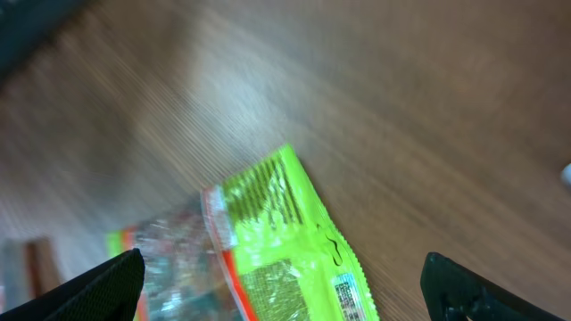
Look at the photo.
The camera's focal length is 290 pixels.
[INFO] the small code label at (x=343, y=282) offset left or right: 0.040 metres to the right
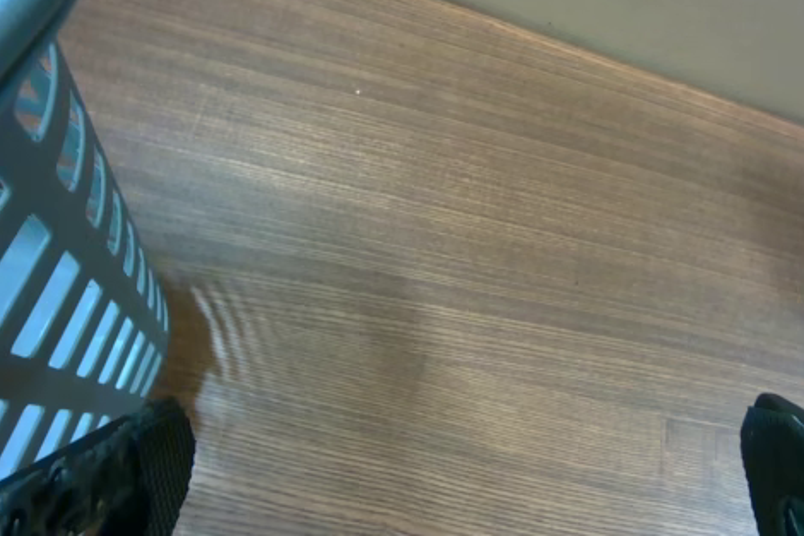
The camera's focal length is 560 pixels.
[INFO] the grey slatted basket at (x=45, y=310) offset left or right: 0.108 metres to the left
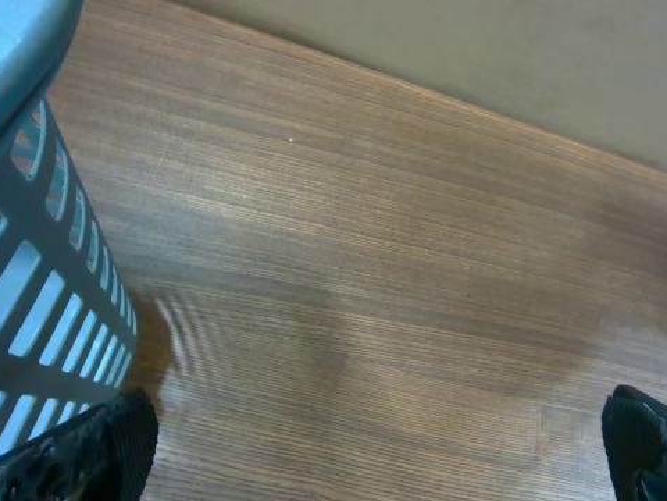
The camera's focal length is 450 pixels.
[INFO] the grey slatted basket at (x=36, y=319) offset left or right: 0.110 metres to the left
